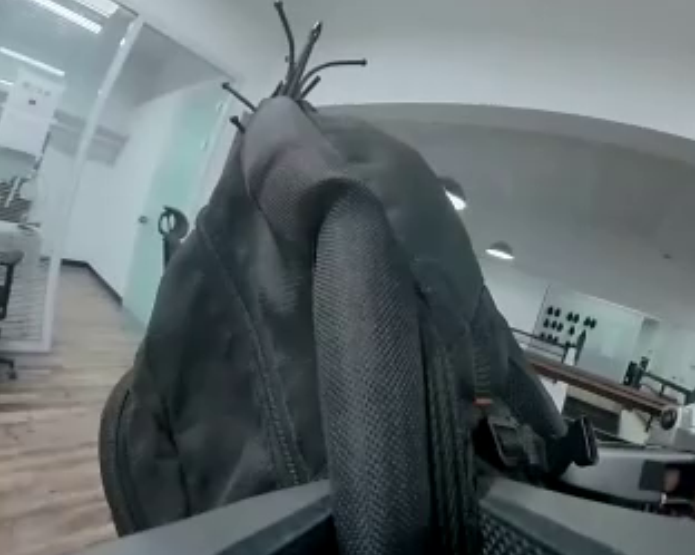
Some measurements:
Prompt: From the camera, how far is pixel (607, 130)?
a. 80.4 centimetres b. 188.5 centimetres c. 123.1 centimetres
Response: c. 123.1 centimetres

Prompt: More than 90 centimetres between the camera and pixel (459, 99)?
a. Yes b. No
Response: a. Yes

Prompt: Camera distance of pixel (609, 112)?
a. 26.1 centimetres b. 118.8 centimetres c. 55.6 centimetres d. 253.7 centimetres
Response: b. 118.8 centimetres

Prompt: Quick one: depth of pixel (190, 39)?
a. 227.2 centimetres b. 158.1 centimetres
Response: a. 227.2 centimetres

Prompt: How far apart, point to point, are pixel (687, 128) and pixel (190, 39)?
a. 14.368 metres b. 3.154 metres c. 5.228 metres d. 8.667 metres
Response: b. 3.154 metres

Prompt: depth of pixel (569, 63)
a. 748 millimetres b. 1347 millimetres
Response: b. 1347 millimetres

